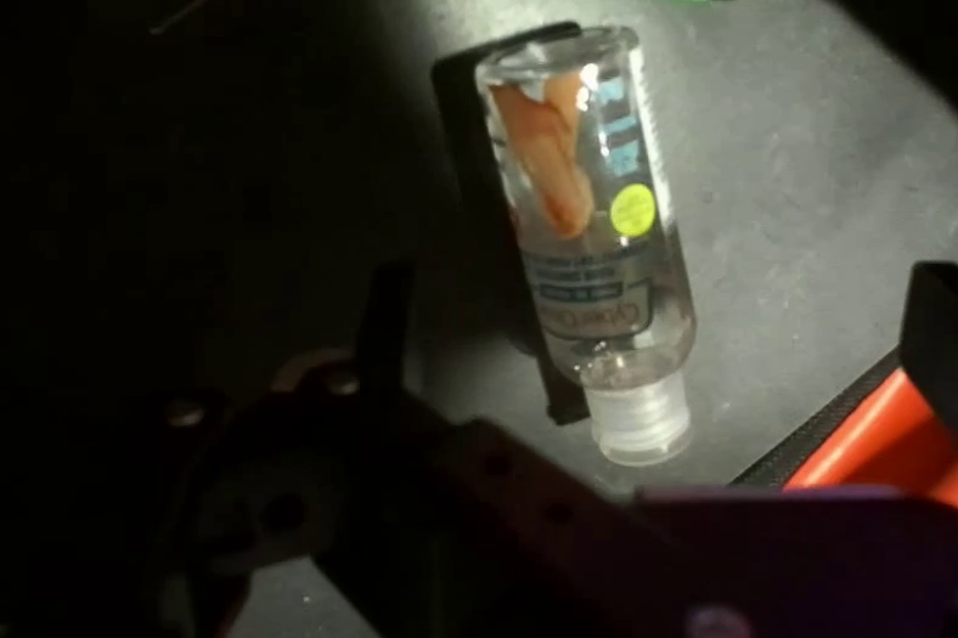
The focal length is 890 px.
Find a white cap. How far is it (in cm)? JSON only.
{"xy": [638, 416], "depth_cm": 20.1}
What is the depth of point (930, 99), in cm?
23.9
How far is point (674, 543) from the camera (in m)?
0.078
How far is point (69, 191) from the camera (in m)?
0.180
